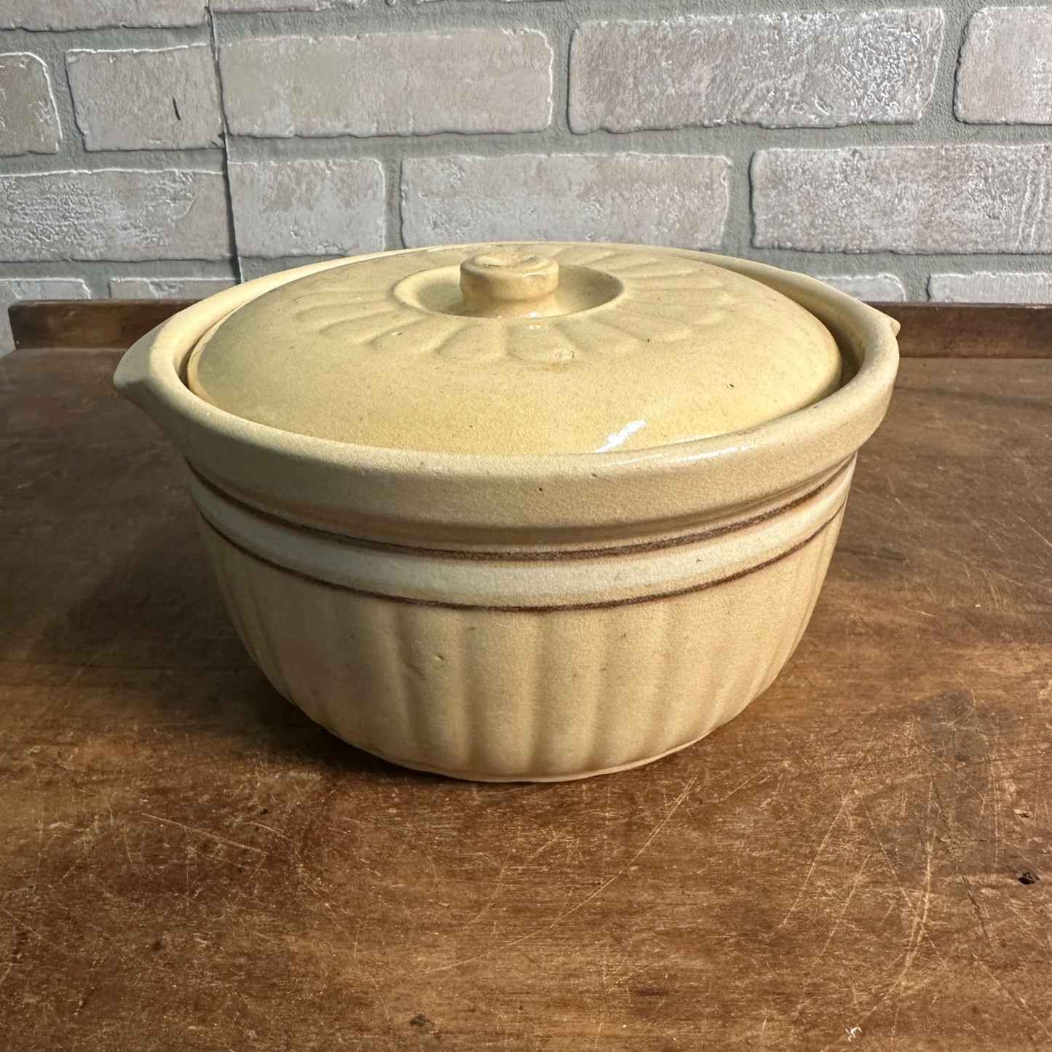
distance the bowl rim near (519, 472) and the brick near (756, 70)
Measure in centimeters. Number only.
53.4
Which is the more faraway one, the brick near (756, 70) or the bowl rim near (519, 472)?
brick
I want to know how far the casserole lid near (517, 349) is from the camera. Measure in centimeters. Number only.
49.1
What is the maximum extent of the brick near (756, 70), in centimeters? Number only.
19.7
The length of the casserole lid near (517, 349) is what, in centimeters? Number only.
19.2
